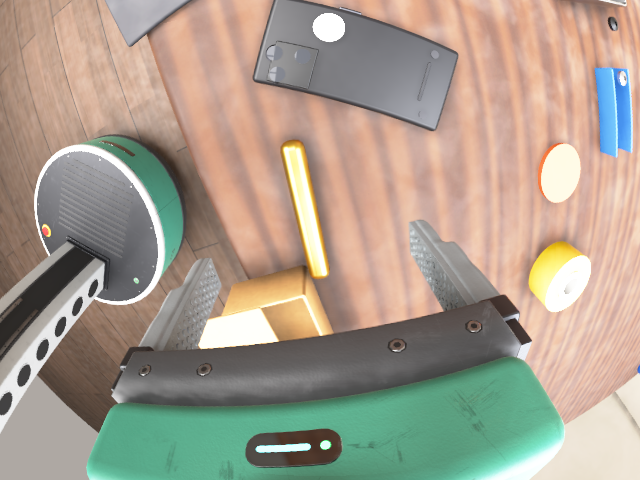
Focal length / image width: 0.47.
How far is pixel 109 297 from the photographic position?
0.884m

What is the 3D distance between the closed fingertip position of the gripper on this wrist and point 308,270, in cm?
11.6

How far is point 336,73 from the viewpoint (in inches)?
7.99

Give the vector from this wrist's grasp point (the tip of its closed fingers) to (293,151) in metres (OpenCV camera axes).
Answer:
(-0.015, -0.076, 0.058)

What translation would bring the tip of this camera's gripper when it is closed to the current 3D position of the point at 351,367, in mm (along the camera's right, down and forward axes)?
(13, 21, -99)

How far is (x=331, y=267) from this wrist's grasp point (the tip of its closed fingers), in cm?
12.6

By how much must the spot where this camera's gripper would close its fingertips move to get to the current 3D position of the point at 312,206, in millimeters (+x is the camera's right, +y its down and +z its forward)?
(-1, -36, 80)

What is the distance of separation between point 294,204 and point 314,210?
0.68 inches

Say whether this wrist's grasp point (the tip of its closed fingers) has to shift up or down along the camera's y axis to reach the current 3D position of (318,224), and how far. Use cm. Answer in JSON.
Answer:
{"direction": "up", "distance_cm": 2.1}

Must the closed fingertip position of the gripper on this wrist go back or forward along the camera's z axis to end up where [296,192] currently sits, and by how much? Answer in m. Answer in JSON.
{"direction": "forward", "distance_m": 0.073}

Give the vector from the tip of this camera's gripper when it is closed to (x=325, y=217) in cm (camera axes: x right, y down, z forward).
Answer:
(1.0, -2.8, 10.1)

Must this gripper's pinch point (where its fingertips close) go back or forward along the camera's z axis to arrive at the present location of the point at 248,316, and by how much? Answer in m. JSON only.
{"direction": "forward", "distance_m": 0.082}

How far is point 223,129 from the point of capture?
227 millimetres

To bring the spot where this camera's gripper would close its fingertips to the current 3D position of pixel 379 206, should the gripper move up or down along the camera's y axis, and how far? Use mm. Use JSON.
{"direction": "up", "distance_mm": 38}

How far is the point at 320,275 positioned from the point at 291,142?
0.121 metres

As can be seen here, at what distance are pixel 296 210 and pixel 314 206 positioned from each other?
1.5cm

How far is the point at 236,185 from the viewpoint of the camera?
0.249 meters

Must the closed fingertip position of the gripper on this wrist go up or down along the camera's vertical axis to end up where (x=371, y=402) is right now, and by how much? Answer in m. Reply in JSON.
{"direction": "down", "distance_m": 0.025}

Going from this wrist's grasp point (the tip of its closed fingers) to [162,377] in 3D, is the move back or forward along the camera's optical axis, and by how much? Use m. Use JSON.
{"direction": "back", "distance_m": 0.095}

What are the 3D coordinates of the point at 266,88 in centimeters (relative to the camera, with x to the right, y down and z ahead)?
(-4.2, -12.0, 21.4)
